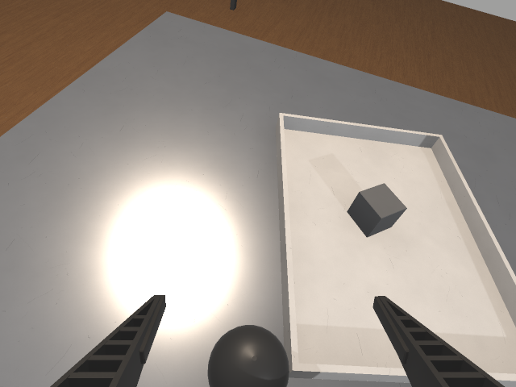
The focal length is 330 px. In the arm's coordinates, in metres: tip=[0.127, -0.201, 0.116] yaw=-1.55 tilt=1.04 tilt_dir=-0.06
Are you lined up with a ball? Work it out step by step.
Ball: pixel (248, 359)
Going straight down, the gripper lands at: (247, 349)
Offset right in the picture ~ 0.001 m
Offset up in the picture ~ -0.007 m
Picture right, in the arm's axes = (cos(yaw), sin(yaw)) = (cos(-1.55), sin(-1.55)) = (0.021, -1.000)
Picture up, in the arm's axes = (-sin(yaw), cos(yaw)) = (1.000, 0.021)
Move = offset right * picture right + offset up * picture up = 0.001 * (0.021, -1.000) + (-0.007) * (1.000, 0.021) = (-0.007, -0.001) m
Goal = tip + move = (0.127, -0.201) + (-0.007, -0.001) = (0.120, -0.202) m
Distance to move = sqrt((-0.007)**2 + (-0.001)**2) = 0.007 m
Lined up (within 0.02 m)? 0.007 < 0.02, so yes
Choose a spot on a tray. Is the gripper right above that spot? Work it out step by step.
Tray: pixel (395, 262)
Going straight down, the gripper lands at: (247, 349)
Offset right in the picture ~ 0.158 m
Offset up in the picture ~ 0.101 m
Picture right, in the arm's axes = (cos(yaw), sin(yaw)) = (cos(-1.55), sin(-1.55)) = (0.021, -1.000)
Picture up, in the arm's axes = (-sin(yaw), cos(yaw)) = (1.000, 0.021)
Move = offset right * picture right + offset up * picture up = 0.158 * (0.021, -1.000) + 0.101 * (1.000, 0.021) = (0.104, -0.156) m
Goal = tip + move = (0.127, -0.201) + (0.104, -0.156) = (0.231, -0.357) m
Distance to move = sqrt(0.104**2 + (-0.156)**2) = 0.187 m
Lined up (within 0.02 m)? 0.187 >= 0.02, so no
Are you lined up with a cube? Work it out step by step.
Cube: pixel (376, 210)
Going straight down, the gripper lands at: (247, 349)
Offset right in the picture ~ 0.130 m
Offset up in the picture ~ 0.137 m
Picture right, in the arm's axes = (cos(yaw), sin(yaw)) = (cos(-1.55), sin(-1.55)) = (0.021, -1.000)
Picture up, in the arm's axes = (-sin(yaw), cos(yaw)) = (1.000, 0.021)
Move = offset right * picture right + offset up * picture up = 0.130 * (0.021, -1.000) + 0.137 * (1.000, 0.021) = (0.140, -0.127) m
Goal = tip + move = (0.127, -0.201) + (0.140, -0.127) = (0.267, -0.328) m
Distance to move = sqrt(0.140**2 + (-0.127)**2) = 0.189 m
Lined up (within 0.02 m)? 0.189 >= 0.02, so no
